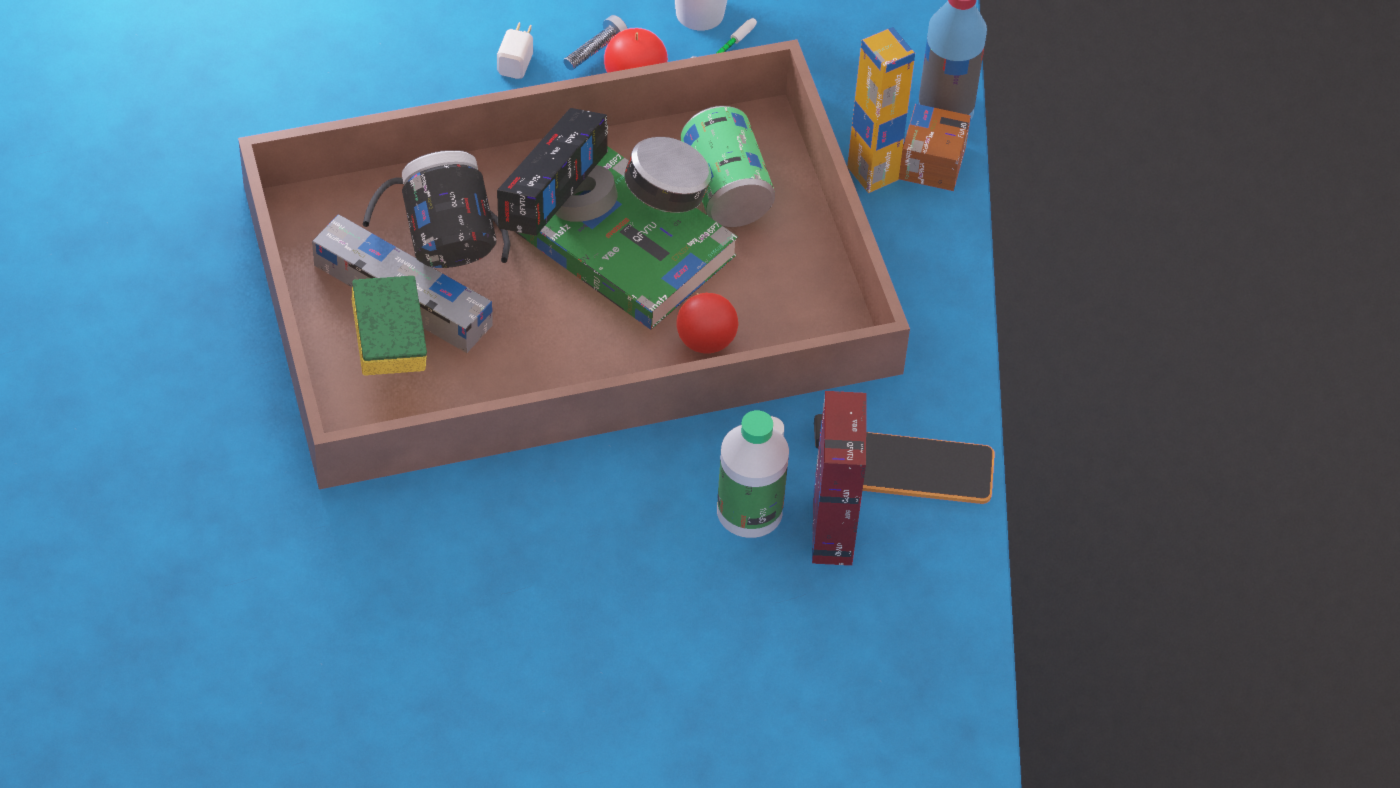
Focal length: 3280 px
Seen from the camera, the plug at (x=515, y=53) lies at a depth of 11.5 feet.
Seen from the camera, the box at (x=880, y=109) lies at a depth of 11.0 feet.
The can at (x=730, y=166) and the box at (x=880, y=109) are 0.5 feet apart.
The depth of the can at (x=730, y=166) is 11.1 feet.
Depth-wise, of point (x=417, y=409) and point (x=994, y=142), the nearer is point (x=417, y=409).
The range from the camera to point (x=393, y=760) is 9.9 feet.
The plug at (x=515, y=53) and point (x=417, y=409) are 1.5 feet apart.
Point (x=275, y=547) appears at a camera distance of 10.4 feet.
